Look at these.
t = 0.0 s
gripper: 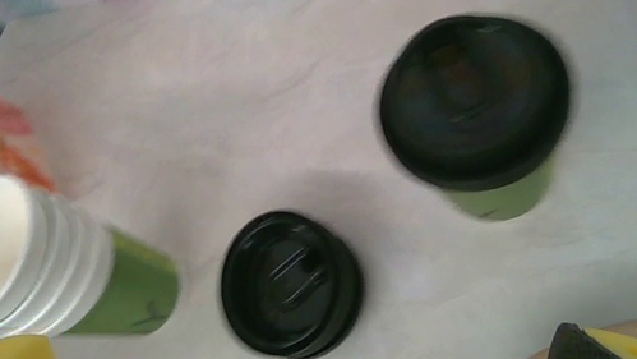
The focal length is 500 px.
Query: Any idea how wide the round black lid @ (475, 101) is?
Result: About 8.2 centimeters, judging by the image.
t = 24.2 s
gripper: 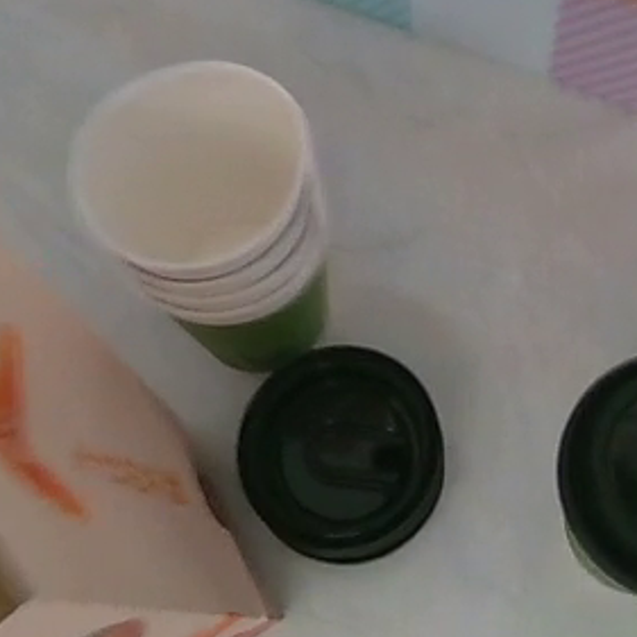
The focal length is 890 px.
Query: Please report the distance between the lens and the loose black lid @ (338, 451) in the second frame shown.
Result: It's about 39.6 centimeters away.
